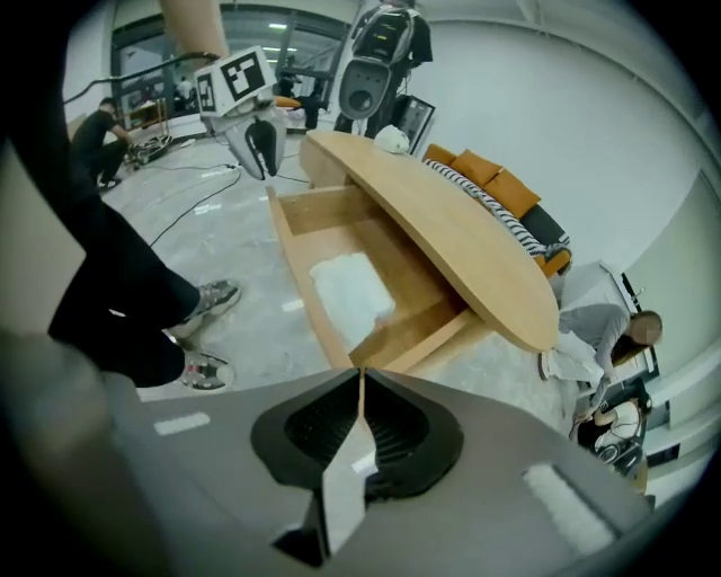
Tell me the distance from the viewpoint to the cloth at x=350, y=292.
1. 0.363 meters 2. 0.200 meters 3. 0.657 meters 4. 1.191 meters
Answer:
2
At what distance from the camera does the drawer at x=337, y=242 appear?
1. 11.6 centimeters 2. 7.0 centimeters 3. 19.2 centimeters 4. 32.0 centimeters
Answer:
4
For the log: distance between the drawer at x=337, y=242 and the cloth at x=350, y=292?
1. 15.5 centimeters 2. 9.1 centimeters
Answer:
1
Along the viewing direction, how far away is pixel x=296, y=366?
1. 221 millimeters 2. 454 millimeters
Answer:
2
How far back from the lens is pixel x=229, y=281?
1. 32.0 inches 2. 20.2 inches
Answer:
2
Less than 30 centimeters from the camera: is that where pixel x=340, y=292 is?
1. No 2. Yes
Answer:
2
